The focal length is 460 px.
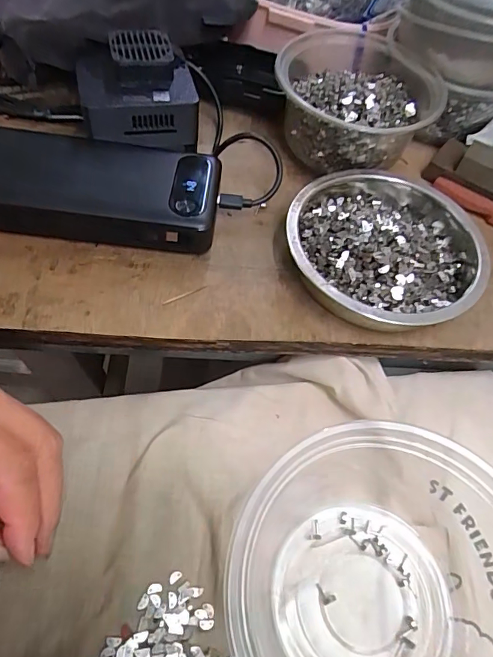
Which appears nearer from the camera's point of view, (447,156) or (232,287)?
(232,287)

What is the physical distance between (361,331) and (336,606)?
0.14m

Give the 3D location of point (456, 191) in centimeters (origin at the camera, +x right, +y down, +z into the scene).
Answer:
(15.5, -10.1, 34.0)

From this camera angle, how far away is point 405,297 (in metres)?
0.26

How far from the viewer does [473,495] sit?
26.5 cm

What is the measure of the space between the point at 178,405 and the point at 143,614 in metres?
0.11

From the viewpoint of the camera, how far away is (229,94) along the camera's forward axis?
376 mm

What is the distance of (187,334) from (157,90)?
0.569 ft

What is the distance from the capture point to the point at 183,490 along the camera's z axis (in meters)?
0.24

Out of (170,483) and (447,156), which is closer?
(170,483)

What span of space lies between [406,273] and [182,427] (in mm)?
157

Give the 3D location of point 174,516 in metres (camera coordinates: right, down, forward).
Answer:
(-0.037, 0.095, 0.233)

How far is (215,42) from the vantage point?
372mm

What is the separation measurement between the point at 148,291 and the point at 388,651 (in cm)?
22.2

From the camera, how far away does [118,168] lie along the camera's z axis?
0.964ft

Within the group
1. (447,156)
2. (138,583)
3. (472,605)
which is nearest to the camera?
(138,583)

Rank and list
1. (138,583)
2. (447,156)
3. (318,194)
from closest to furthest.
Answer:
(138,583) → (318,194) → (447,156)

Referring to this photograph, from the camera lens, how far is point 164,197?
0.28 m

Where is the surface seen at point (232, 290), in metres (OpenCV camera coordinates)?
(-0.008, -0.023, 0.282)

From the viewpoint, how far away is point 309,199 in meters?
0.30

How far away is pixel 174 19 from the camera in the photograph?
35.2cm

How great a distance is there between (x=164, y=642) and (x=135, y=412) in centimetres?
11.4

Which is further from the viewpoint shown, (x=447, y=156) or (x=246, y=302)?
(x=447, y=156)
